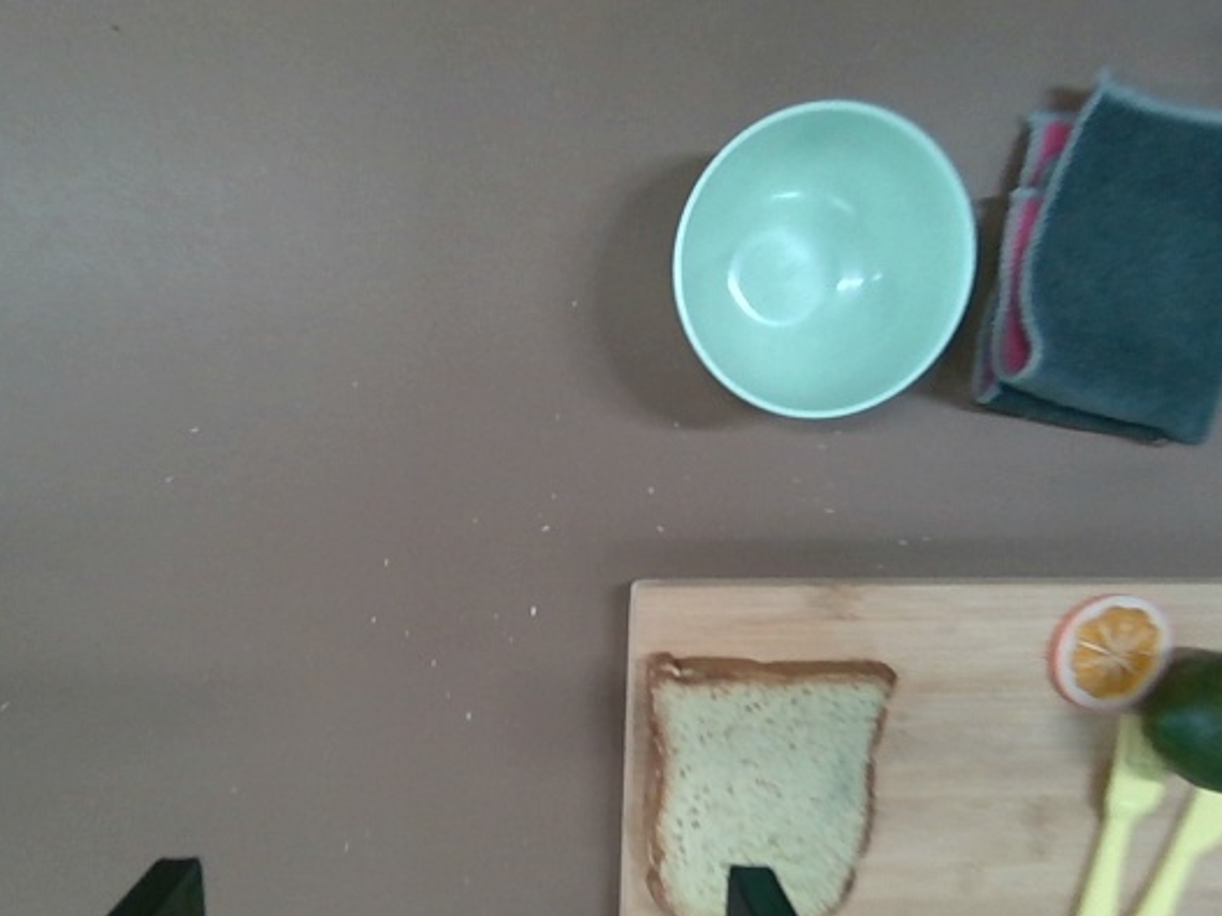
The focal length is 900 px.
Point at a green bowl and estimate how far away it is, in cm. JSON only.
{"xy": [822, 267], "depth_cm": 38.7}
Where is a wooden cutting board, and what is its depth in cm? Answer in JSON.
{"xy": [993, 766], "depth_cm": 44.3}
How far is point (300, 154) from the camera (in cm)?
38.6
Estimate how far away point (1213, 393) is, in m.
0.397
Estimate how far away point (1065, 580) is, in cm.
43.0
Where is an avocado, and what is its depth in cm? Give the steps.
Position in the image: (1204, 713)
Opposite edges: (1203, 652), (1203, 787)
Apparent size = 787 - 652 = 135 px
Actual size ≈ 6.0 cm
Depth = focal length * actual size / apparent size = 900 * 6.0 / 135 = 40.0 cm
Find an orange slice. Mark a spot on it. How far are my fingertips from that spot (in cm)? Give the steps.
Where the fingertips would meet: at (473, 886), depth ≈ 16.4 cm
Orange slice: at (1111, 643), depth ≈ 42.5 cm
Ahead = object depth - fingertip depth = 42.5 - 16.4 = 26.1 cm
Right of the fingertips ≈ 28.8 cm
Down from the fingertips ≈ -2.0 cm
Straight-line distance = sqrt(ahead^2 + right^2 + down^2) = sqrt(26.1^2 + 28.8^2 + (-2.0)^2) = 38.9 cm
